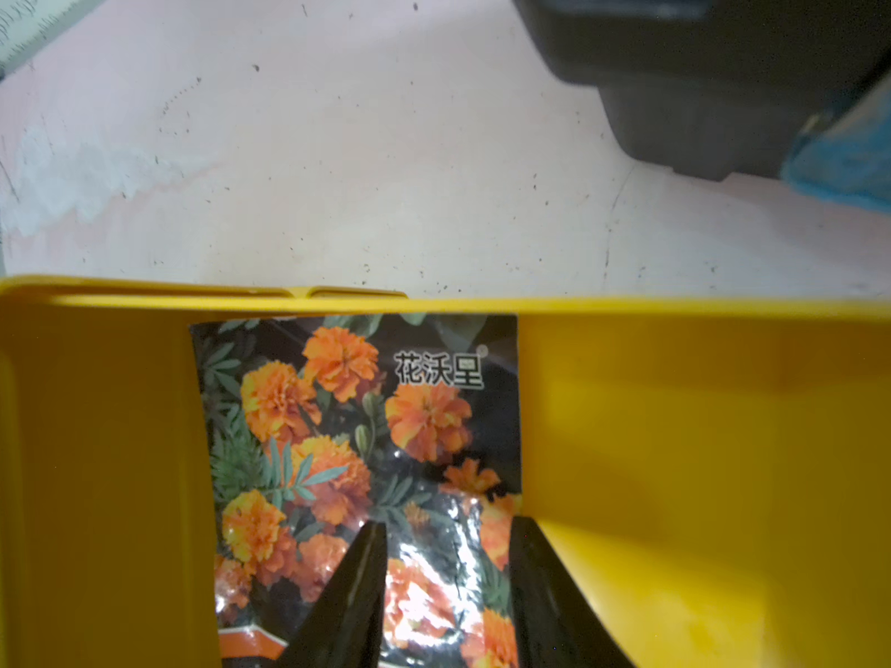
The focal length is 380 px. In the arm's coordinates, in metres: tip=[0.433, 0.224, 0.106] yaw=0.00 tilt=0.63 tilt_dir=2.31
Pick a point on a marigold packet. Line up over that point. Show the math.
Marigold packet: pixel (355, 440)
Going straight down, the gripper lands at: (461, 523)
Offset right in the picture ≈ -0.032 m
Offset up in the picture ≈ 0.019 m
Picture right, in the arm's axes = (cos(yaw), sin(yaw)) = (cos(0.00), sin(0.00)) = (1.000, 0.000)
Picture up, in the arm's axes = (-sin(yaw), cos(yaw)) = (0.000, 1.000)
Move = offset right × picture right + offset up × picture up = -0.032 × (1.000, 0.000) + 0.019 × (0.000, 1.000) = (-0.032, 0.019) m
Target = tip + move = (0.433, 0.224) + (-0.032, 0.019) = (0.401, 0.243) m
Distance to move = √((-0.032)² + 0.019²) = 0.037 m
Lined up before moving (within 0.02 m)? 0.037 ≥ 0.02, so no
